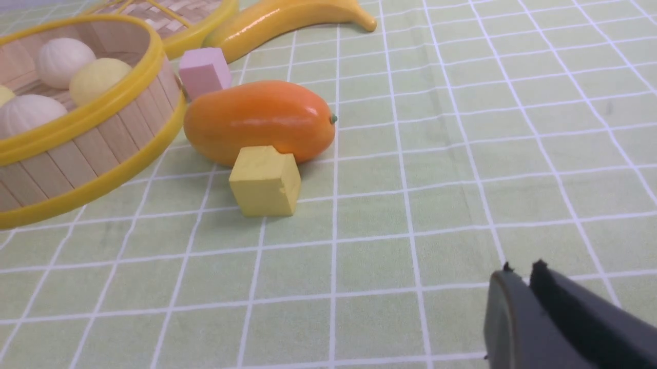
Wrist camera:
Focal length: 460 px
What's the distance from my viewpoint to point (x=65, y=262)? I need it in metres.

0.321 m

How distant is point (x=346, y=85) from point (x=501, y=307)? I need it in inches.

13.9 in

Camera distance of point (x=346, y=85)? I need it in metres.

0.426 m

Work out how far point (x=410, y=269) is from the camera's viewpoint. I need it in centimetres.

27.0 cm

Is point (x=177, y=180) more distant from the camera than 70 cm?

No

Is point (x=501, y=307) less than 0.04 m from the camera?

No

